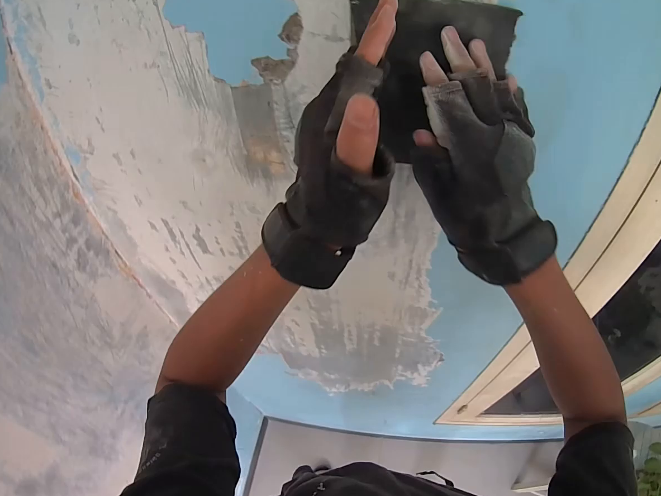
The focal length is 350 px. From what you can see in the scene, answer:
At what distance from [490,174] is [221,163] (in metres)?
0.278

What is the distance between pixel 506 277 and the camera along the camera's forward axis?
0.243 meters

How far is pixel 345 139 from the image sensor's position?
0.174 metres

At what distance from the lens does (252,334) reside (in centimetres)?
32.0

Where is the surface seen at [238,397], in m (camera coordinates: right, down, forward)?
(-0.365, 0.567, 1.207)

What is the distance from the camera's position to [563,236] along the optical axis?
1.086 ft

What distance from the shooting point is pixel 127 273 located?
1.935 feet

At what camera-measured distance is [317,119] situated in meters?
0.194

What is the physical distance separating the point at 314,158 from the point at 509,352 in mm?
601

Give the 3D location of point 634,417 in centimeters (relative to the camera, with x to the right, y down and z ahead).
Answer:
(120.9, 67.6, 84.1)

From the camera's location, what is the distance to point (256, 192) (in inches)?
15.24

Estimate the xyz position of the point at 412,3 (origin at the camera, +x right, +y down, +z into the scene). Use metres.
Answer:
(0.054, -0.177, 0.197)

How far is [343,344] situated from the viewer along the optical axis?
653 millimetres

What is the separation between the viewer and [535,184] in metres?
0.293

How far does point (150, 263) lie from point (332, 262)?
443 mm
